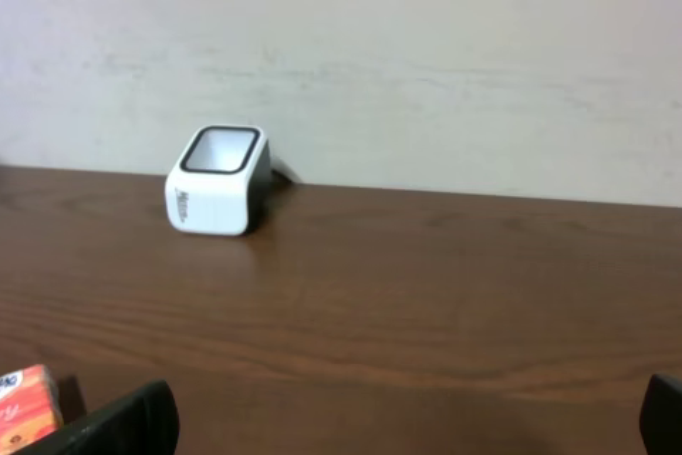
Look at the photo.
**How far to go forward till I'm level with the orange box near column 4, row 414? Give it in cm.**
12.0

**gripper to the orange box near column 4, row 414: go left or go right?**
left

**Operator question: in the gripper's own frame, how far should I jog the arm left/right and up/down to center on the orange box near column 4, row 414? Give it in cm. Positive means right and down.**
-22.0, 11.5

